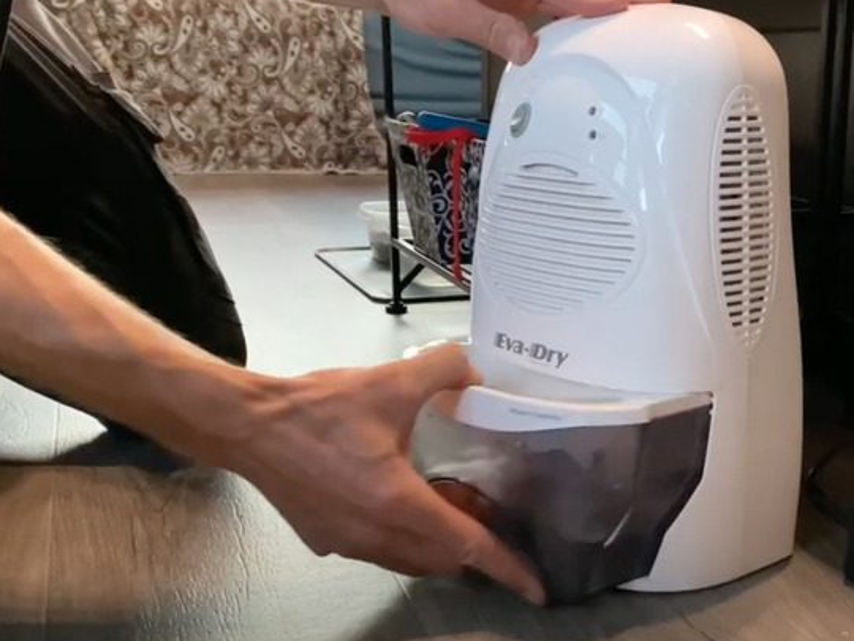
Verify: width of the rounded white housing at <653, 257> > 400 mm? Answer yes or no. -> no
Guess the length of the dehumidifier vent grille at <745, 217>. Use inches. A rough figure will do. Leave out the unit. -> 5
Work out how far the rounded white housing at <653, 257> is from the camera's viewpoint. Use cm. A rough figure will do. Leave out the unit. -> 91
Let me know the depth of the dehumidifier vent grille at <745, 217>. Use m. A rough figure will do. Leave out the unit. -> 0.92
